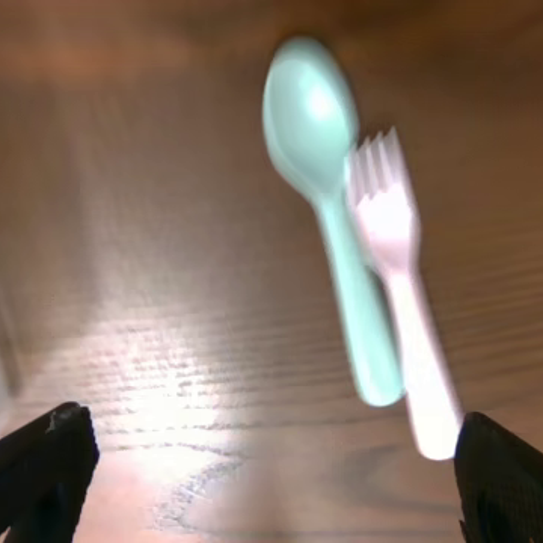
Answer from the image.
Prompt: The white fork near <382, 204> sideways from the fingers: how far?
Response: 4.8 cm right

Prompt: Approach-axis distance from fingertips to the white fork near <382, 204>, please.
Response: 13.1 cm

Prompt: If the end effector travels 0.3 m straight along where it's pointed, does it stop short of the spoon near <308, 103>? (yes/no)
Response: No

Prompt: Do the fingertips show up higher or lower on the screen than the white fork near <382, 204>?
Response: Lower

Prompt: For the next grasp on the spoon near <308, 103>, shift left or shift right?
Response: Right

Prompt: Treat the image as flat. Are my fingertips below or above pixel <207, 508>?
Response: Above

